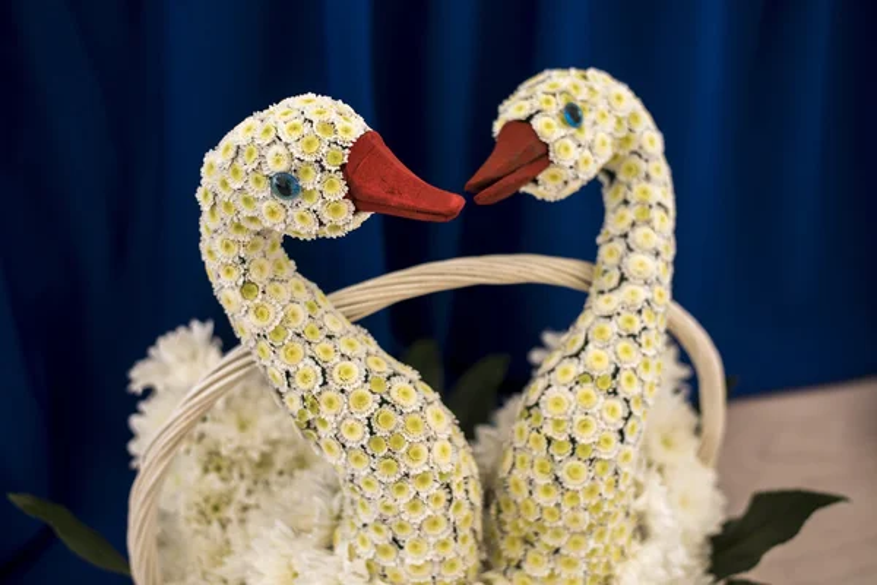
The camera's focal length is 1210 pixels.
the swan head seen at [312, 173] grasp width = 84mm.
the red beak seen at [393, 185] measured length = 71mm.
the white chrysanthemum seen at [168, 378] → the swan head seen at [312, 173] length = 264mm.
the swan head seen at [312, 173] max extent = 154mm.
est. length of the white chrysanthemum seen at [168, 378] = 114mm.
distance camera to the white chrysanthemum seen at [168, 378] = 900mm.
